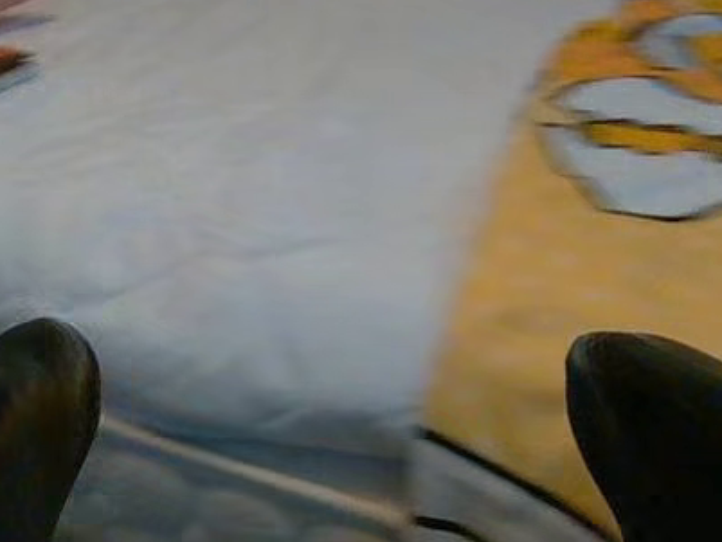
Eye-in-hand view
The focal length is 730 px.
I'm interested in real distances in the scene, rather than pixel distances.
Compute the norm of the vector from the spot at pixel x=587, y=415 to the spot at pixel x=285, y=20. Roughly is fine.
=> Roughly 82 cm in a straight line.
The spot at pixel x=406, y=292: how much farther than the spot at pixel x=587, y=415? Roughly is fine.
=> I'd say 31 cm.
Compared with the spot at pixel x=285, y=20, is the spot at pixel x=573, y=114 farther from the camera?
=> No
